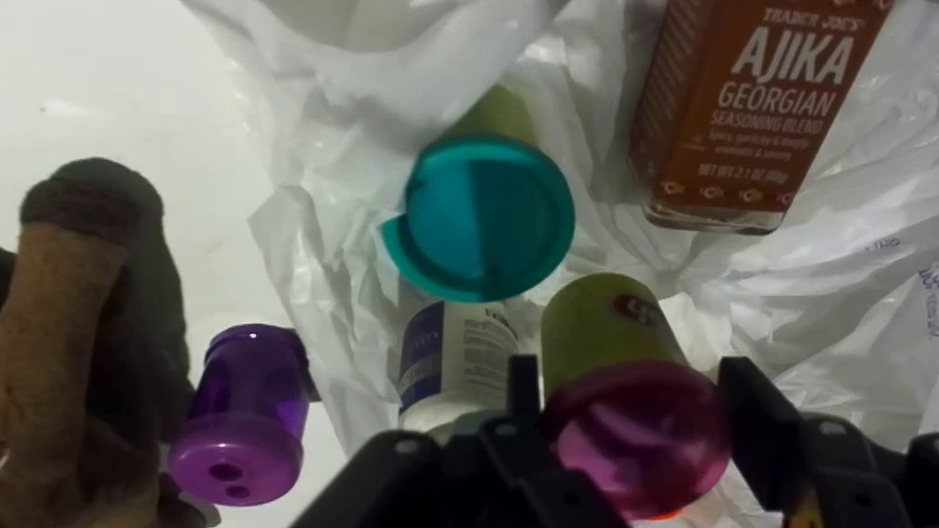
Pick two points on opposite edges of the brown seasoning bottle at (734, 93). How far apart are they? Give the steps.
Real span ≈ 5.3 cm
Edge pixels: (649, 69), (833, 121)
Span in pixels = √((833 − 649)² + (121 − 69)²) = 191 px
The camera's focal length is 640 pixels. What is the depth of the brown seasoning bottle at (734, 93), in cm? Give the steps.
Distance from the camera = focal length × real span ÷ span in pixels = 640 × 5.3 ÷ 191 = 17.8 cm
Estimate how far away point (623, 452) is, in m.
0.136
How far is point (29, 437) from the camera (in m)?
0.194
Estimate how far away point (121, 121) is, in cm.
19.8
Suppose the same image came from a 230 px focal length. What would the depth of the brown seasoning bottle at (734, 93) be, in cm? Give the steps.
Distance from the camera = focal length × real span ÷ span in pixels = 230 × 5.3 ÷ 191 = 6.4 cm
